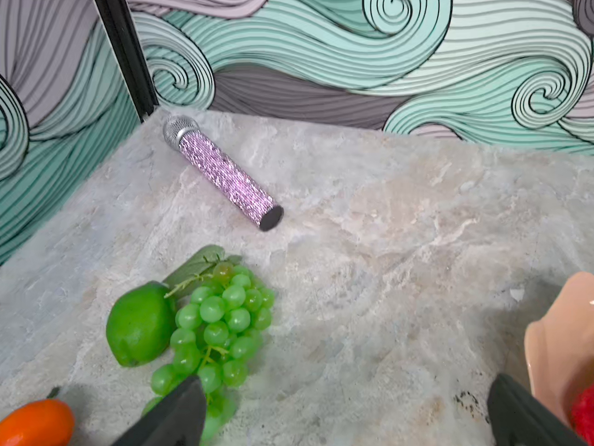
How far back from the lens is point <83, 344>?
311 millimeters
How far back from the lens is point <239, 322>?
262 millimeters
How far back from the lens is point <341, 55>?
509 millimeters
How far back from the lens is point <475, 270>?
341 millimeters
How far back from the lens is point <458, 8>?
428 millimeters
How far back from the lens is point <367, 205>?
420 millimeters
